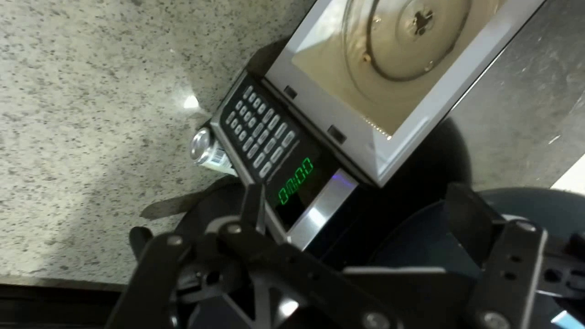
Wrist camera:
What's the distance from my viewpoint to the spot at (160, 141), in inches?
Estimated at 18 in.
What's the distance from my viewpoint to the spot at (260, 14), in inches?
Estimated at 17 in.
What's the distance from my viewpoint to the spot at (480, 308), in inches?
Estimated at 3 in.
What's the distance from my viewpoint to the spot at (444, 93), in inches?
Estimated at 10 in.
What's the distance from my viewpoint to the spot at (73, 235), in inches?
Estimated at 19 in.
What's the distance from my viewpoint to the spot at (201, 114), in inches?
Estimated at 18 in.
